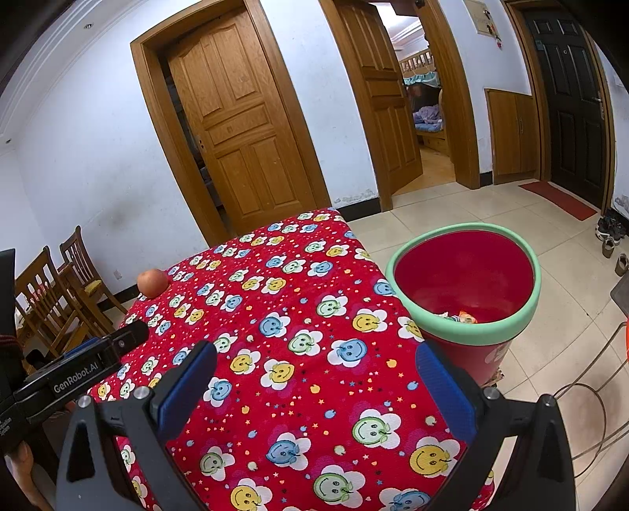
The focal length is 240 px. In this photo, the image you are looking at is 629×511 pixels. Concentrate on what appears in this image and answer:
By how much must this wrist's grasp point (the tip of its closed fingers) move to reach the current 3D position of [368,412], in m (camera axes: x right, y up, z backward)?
(0.043, -0.078, -0.043)

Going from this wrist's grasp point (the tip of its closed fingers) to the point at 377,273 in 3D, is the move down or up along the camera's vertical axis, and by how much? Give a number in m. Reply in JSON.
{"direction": "up", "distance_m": 0.037}

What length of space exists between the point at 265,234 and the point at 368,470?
49.2cm

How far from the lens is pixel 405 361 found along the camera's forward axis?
0.20 meters

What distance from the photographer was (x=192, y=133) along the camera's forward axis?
156.1 cm

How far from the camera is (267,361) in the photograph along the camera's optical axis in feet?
0.80

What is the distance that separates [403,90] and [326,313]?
242.2cm

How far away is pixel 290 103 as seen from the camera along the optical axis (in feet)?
4.05

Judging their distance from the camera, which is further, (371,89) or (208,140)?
(208,140)

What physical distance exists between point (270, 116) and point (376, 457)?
6.095 feet

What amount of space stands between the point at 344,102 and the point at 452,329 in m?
1.55

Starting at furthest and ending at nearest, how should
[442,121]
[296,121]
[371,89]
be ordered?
[442,121] → [371,89] → [296,121]

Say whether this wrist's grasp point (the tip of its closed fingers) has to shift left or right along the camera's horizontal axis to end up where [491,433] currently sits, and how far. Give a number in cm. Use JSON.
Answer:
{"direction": "right", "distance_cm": 5.0}

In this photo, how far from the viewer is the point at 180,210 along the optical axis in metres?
1.54

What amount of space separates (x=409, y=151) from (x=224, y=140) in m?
1.67

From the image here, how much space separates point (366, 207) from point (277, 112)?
3.149ft

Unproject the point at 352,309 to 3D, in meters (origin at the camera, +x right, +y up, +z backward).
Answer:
(0.043, -0.041, -0.272)

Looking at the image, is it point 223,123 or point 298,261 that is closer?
point 298,261

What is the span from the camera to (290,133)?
1.51 metres

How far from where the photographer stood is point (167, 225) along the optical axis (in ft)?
5.21

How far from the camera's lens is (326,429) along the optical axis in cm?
16.9

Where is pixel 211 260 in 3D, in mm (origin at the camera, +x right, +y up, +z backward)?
(-237, 31, -518)

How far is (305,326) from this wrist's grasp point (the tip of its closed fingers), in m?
0.15

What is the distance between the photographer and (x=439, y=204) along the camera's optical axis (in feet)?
5.25

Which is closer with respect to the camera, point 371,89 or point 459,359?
point 459,359

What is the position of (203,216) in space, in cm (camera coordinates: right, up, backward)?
(-82.4, 42.1, -160.5)

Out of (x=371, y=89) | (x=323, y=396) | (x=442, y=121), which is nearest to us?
(x=323, y=396)
